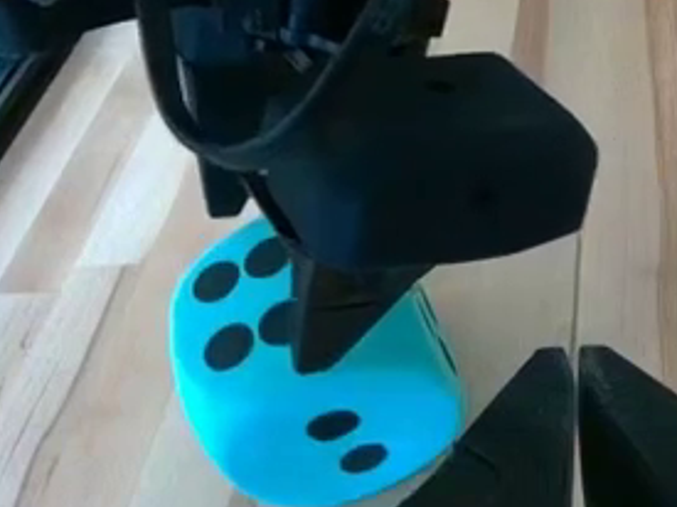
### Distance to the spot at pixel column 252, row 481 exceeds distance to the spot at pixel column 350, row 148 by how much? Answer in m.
Close to 0.127 metres.

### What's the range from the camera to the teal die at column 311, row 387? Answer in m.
Looks like 0.252 metres.

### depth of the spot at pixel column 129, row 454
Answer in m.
0.357 metres.

